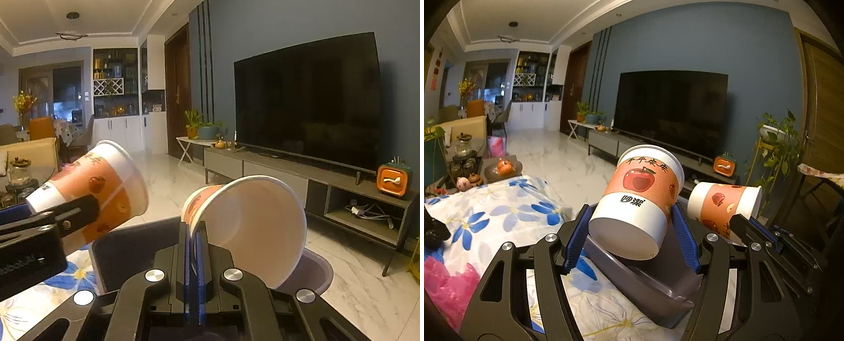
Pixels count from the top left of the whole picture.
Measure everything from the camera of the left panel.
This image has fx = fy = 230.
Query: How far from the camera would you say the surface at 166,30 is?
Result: 3.80 meters
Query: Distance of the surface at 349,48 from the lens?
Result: 1.09 meters
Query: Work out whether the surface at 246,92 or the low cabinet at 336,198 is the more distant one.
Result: The surface at 246,92
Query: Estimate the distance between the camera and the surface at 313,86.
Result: 1.42 meters
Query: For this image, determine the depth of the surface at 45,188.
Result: 0.13 meters
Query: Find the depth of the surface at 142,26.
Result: 3.81 meters
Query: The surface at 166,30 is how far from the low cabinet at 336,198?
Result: 4.14 meters
